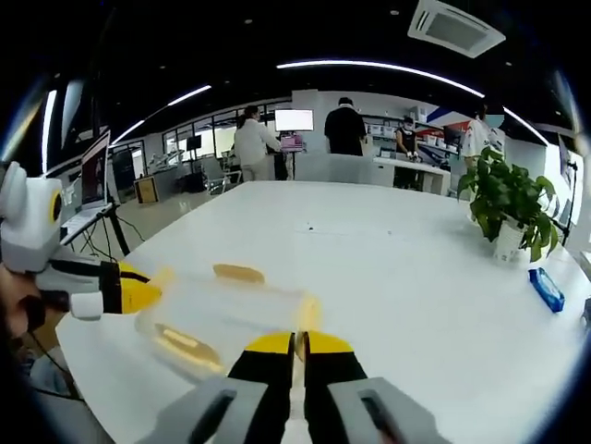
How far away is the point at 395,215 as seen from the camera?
0.587 meters

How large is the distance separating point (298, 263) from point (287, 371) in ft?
1.011

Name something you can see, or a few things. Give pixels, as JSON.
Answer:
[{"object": "yellow latch", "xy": [307, 314]}, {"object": "potted plant", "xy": [506, 205]}]

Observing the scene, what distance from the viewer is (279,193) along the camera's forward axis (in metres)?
0.846

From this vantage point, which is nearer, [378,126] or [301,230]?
[301,230]

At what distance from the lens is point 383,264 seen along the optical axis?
36.0 centimetres

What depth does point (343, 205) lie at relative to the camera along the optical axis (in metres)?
0.678

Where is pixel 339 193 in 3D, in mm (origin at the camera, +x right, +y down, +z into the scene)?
(188, -191, 825)

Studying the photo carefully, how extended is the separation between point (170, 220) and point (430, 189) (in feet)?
13.657

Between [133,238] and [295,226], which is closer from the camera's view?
[295,226]

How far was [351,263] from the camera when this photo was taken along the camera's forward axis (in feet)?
1.207

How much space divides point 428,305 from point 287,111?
2.980 m

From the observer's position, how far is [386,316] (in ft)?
0.802

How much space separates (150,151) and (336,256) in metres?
6.577

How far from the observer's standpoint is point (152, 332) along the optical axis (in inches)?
8.12

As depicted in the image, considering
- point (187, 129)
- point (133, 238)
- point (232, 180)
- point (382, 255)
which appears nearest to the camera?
point (382, 255)

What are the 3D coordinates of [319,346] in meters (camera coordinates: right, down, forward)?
(0.012, 0.056, 0.088)

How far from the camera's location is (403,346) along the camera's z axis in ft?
0.640
